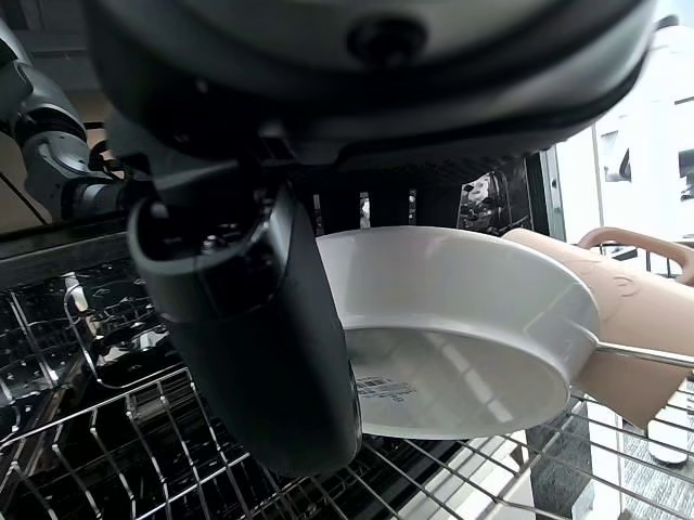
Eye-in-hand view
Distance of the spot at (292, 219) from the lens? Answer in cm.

6.4 centimetres

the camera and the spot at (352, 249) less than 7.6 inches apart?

yes

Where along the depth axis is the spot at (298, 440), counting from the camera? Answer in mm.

88 millimetres

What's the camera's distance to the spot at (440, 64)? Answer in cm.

4.4 centimetres

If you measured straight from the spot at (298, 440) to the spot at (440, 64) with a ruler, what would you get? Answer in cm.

9.0 centimetres

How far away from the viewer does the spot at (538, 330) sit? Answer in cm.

10.5 centimetres

